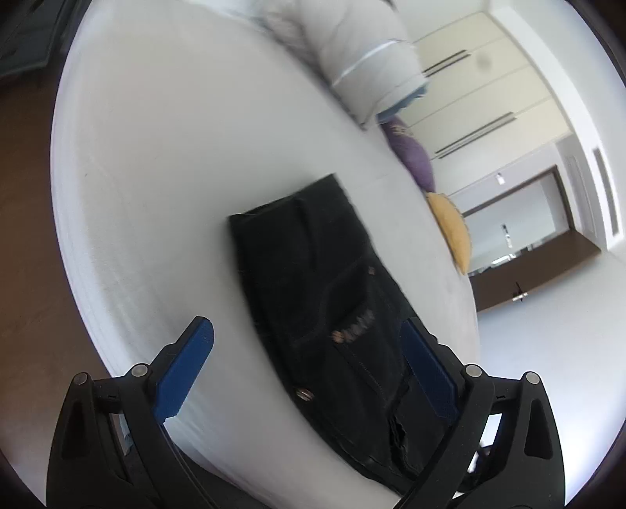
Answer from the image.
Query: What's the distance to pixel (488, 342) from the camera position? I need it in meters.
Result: 1.994 m
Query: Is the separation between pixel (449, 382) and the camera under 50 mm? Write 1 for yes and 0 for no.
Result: 0
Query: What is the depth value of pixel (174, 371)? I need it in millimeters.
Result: 71 mm
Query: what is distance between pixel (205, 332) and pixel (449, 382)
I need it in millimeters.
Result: 107 mm
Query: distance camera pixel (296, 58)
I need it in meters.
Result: 0.537 m
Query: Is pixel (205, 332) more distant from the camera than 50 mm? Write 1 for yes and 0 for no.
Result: 1
